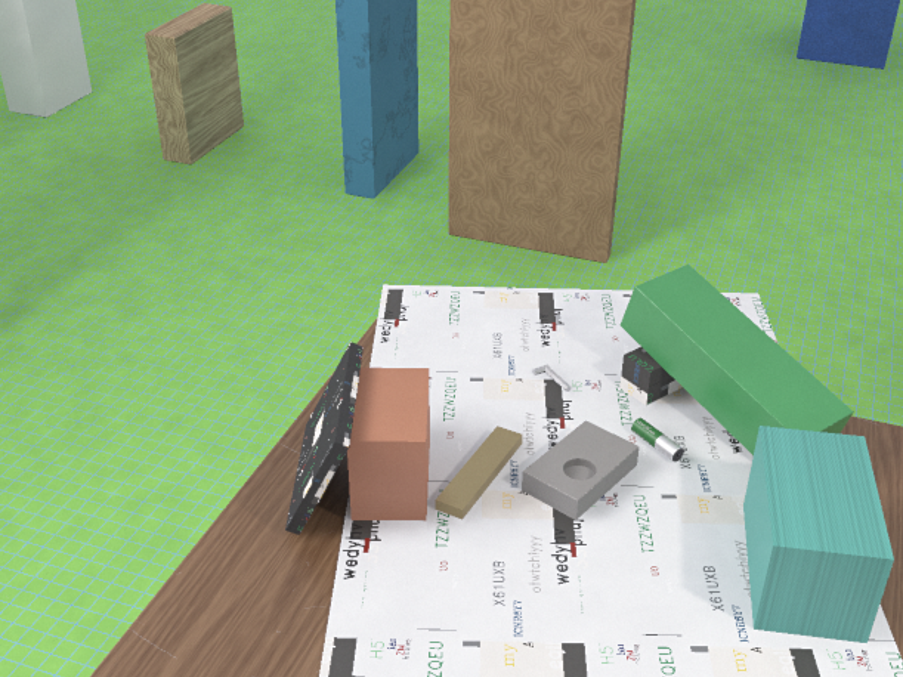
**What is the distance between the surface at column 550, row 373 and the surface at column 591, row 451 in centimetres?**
13.6

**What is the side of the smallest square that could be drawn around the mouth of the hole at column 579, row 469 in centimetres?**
2.7

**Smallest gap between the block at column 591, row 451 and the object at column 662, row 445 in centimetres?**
2.4

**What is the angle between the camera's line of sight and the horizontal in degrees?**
33

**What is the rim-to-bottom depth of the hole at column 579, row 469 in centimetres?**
0.7

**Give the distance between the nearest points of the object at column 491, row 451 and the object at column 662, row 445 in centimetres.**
9.5

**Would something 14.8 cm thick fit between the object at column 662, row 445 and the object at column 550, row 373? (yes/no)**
No.

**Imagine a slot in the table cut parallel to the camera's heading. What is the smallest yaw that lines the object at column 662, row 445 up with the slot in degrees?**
35

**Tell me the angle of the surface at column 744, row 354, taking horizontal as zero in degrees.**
15

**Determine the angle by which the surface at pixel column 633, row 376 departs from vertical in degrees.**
0

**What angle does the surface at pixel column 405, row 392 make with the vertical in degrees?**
90

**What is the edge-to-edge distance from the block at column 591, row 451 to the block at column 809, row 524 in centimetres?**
9.2

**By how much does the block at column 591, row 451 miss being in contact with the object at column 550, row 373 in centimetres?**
6.8

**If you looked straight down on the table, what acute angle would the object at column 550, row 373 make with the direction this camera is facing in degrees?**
30

